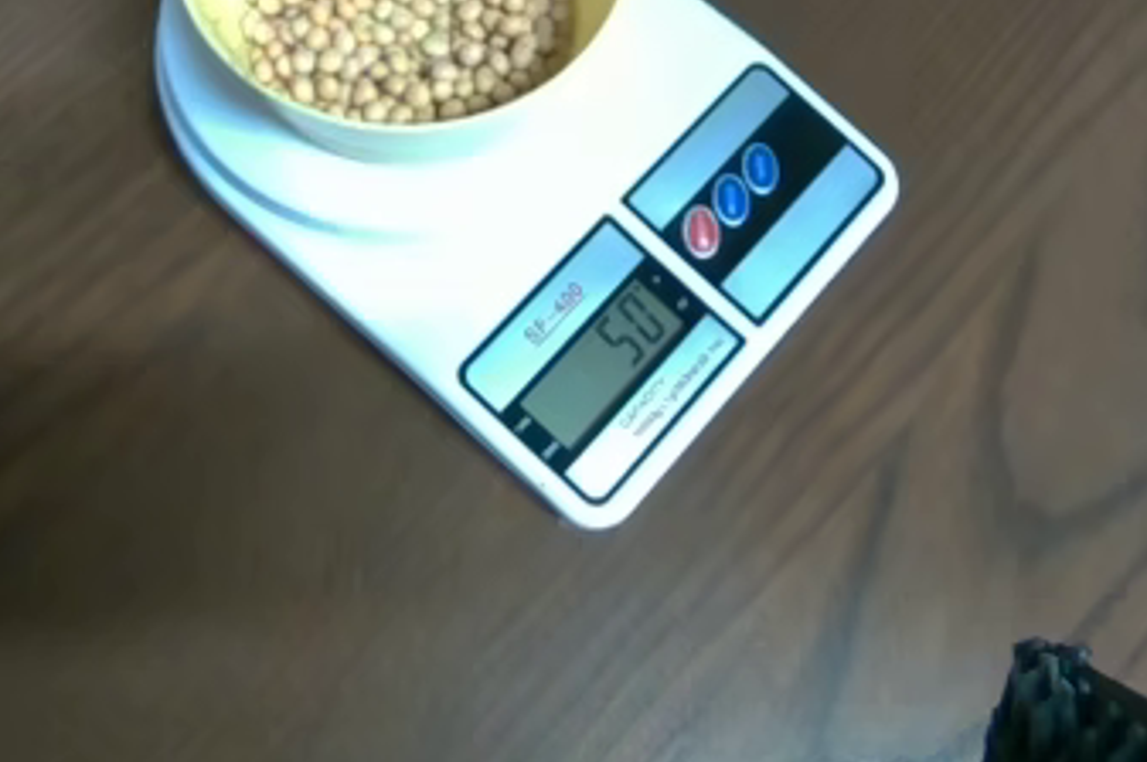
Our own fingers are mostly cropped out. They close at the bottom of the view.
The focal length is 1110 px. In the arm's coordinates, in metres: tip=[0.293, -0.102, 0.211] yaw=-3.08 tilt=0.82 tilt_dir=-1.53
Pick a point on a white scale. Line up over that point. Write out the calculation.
White scale: at (576, 270)
Where the gripper would land: (458, 742)
Gap right in the image: about 0.033 m
Gap up in the image: about 0.128 m
Image right, in the arm's axes = (cos(yaw), sin(yaw)) = (cos(-3.08), sin(-3.08)) = (-0.998, -0.062)
Image up, in the arm's axes = (-sin(yaw), cos(yaw)) = (0.062, -0.998)
Move = gap right * image right + gap up * image up = 0.033 * (-0.998, -0.062) + 0.128 * (0.062, -0.998) = (-0.025, -0.130) m
New position = tip + move = (0.293, -0.102) + (-0.025, -0.130) = (0.268, -0.232) m
Distance to move = sqrt((-0.025)^2 + (-0.130)^2) = 0.132 m
Already lined up (within 0.02 m)? 0.132 >= 0.02, so no
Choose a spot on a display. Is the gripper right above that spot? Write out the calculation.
Display: at (614, 355)
Where the gripper would land: (458, 742)
Gap right in the image: about 0.043 m
Gap up in the image: about 0.104 m
Image right, in the arm's axes = (cos(yaw), sin(yaw)) = (cos(-3.08), sin(-3.08)) = (-0.998, -0.062)
Image up, in the arm's axes = (-sin(yaw), cos(yaw)) = (0.062, -0.998)
Move = gap right * image right + gap up * image up = 0.043 * (-0.998, -0.062) + 0.104 * (0.062, -0.998) = (-0.036, -0.106) m
New position = tip + move = (0.293, -0.102) + (-0.036, -0.106) = (0.257, -0.208) m
Distance to move = sqrt((-0.036)^2 + (-0.106)^2) = 0.112 m
Lined up (within 0.02 m)? 0.112 >= 0.02, so no
